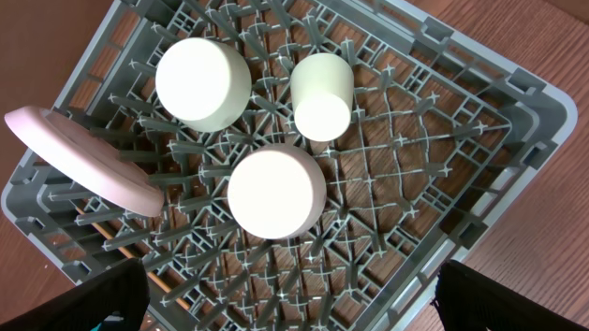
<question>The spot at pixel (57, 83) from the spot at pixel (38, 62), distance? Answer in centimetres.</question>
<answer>4.7 centimetres</answer>
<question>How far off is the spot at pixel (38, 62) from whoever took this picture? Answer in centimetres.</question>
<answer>44.5 centimetres</answer>
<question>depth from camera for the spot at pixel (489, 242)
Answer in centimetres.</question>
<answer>37.6 centimetres</answer>
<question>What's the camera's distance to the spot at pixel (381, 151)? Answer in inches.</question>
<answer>15.5 inches</answer>
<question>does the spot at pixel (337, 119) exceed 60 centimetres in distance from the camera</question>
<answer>Nope</answer>
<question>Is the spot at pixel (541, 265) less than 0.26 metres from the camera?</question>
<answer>Nope</answer>
